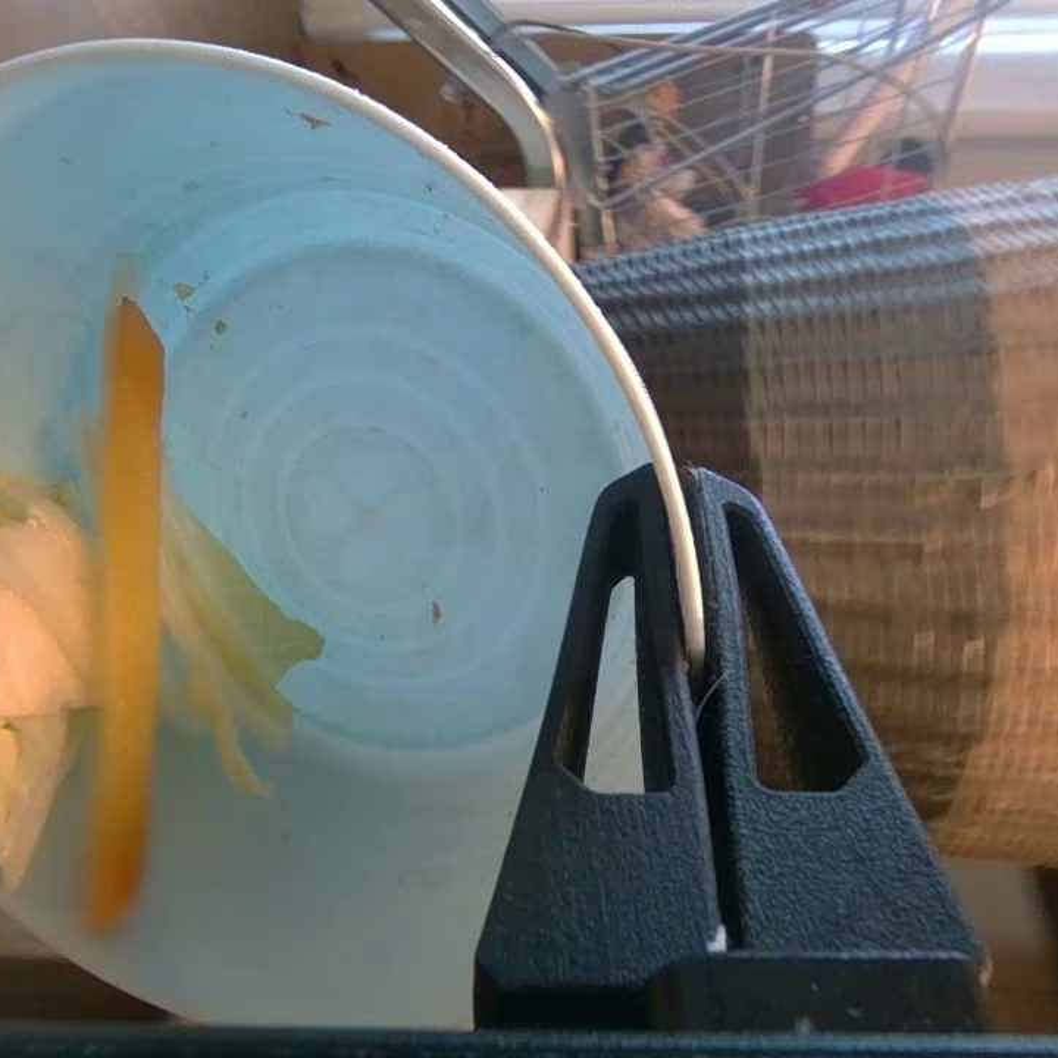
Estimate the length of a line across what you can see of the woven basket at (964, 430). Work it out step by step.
Actual size: about 37.9 cm
Edges: (932, 196), (1024, 863)
Size in pixels = sqrt((1024 - 932)^2 + (863 - 196)^2) = 673 px
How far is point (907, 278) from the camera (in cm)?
50.4
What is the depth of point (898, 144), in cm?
94.0
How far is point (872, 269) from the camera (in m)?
0.513
